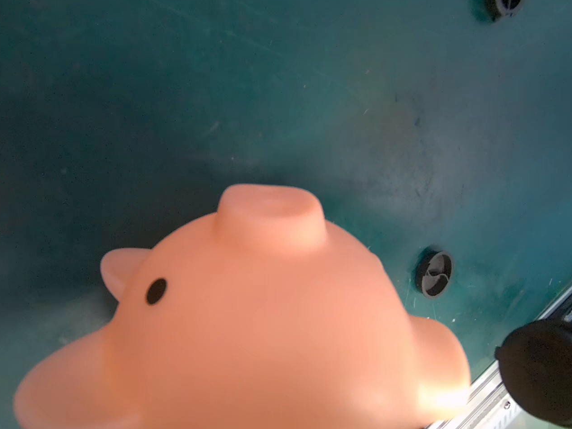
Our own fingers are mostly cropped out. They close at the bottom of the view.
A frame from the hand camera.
Which way is the piggy bank near column 247, row 323 from the fingertips, left or right, and how far?
Answer: Left by 0.4 cm.
Along the viewing direction, how far away is the piggy bank near column 247, row 323?
Answer: Around 7.2 cm.
In the gripper's camera frame: up or down to point at the piggy bank near column 247, row 323?
Answer: Up.
